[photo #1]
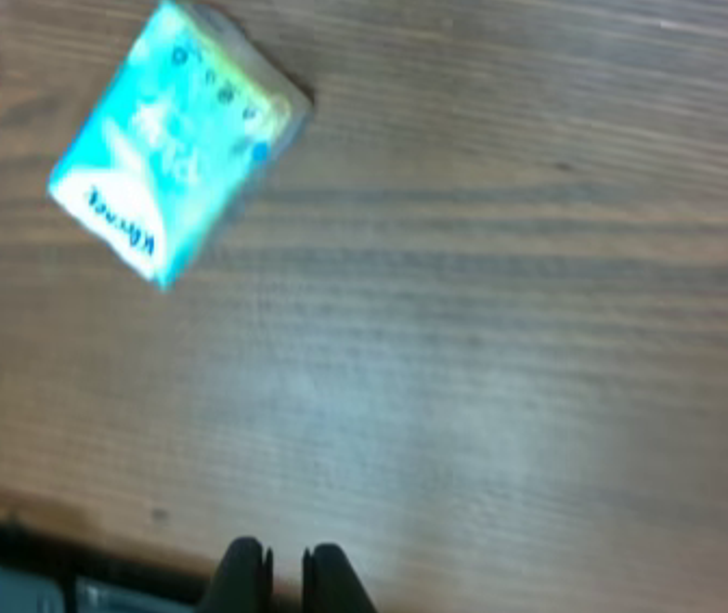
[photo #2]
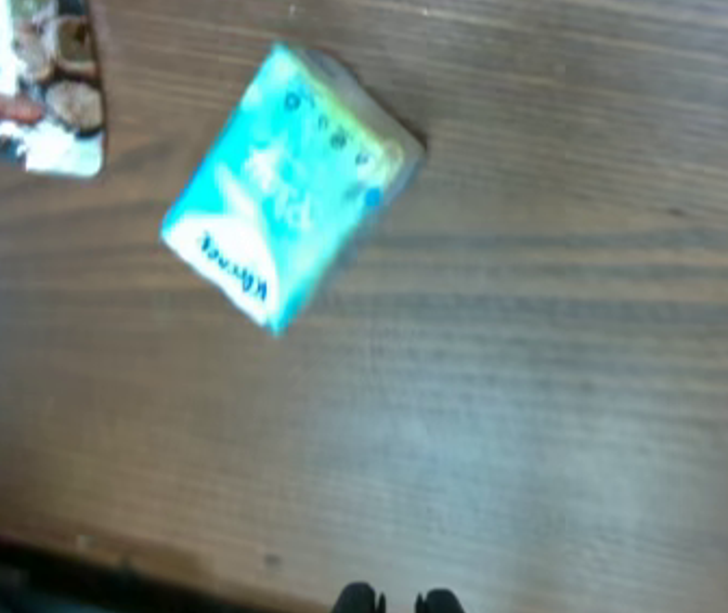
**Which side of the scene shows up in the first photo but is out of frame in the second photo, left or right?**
right

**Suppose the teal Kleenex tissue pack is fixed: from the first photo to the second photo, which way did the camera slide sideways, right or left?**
left

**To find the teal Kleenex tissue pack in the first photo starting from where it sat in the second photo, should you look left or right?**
left

